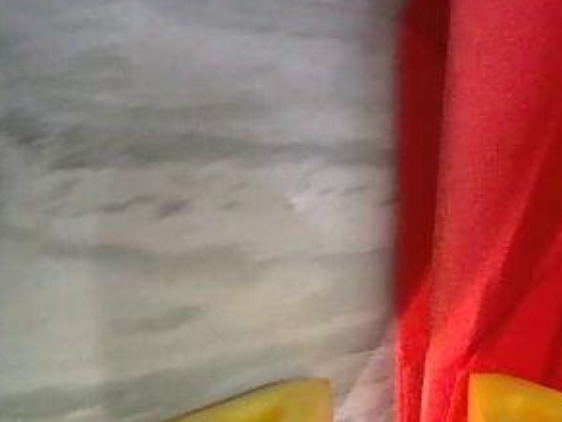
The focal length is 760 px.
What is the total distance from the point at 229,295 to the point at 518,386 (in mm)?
34

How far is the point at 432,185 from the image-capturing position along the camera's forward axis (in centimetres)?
9.4

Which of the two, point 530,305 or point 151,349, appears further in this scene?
point 530,305

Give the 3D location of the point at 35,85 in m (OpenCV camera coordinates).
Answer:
(-0.020, -0.011, 0.066)

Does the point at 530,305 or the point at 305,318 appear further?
the point at 530,305

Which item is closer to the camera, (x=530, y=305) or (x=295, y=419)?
(x=295, y=419)

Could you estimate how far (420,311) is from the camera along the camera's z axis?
10.0 centimetres

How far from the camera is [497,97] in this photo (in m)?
0.093

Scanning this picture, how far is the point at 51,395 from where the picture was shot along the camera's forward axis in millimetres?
77

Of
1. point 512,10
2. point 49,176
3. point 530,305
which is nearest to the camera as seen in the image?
point 49,176

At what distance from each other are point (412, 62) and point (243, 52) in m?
0.022

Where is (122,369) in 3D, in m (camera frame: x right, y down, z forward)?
(-0.016, 0.016, 0.080)

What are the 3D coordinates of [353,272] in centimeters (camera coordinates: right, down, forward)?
(0.9, 0.7, 9.3)

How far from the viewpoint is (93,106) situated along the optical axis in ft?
0.226

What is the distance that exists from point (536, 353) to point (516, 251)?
21mm

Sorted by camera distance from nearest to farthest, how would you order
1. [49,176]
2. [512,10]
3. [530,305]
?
[49,176] → [512,10] → [530,305]

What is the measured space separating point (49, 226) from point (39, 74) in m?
0.014

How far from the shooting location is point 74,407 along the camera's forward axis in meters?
0.079

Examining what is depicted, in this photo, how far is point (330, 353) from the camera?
0.313 ft

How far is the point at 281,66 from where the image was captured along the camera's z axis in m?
0.077

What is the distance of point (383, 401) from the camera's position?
0.342 ft

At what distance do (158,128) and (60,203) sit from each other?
0.011 meters
